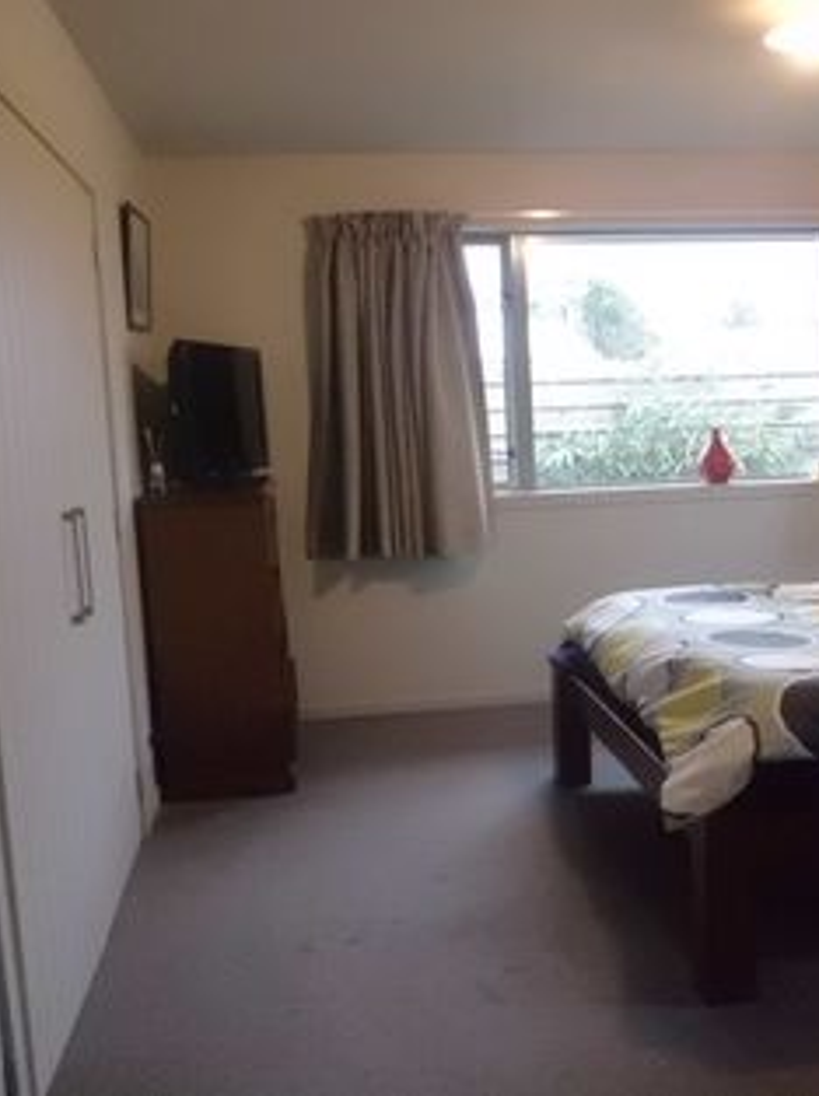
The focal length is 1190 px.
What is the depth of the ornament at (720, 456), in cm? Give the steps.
Edges: (717, 427), (717, 484)
Actual size ≈ 26.1 cm
Size in pixels = 484 − 427 = 57 px
Distance from the camera = focal length × actual size / size in pixels = 1190 × 26.1 / 57 = 544.9 cm
